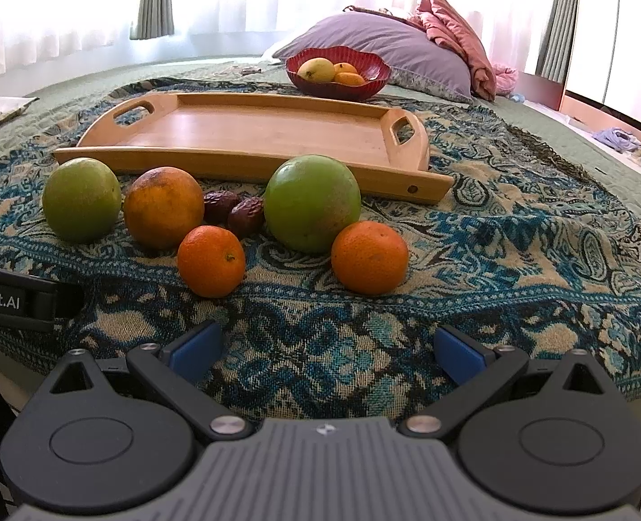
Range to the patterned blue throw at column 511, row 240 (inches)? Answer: The camera sees the patterned blue throw at column 511, row 240 at a depth of 8.1in.
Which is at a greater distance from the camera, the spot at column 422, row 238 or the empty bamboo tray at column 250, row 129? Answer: Of the spot at column 422, row 238 and the empty bamboo tray at column 250, row 129, the one with the larger depth is the empty bamboo tray at column 250, row 129.
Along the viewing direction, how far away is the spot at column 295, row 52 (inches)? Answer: The photo places the spot at column 295, row 52 at a depth of 38.8in.
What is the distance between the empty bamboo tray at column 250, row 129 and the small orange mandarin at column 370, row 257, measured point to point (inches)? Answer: The 3D distance between the empty bamboo tray at column 250, row 129 and the small orange mandarin at column 370, row 257 comes to 10.4in.
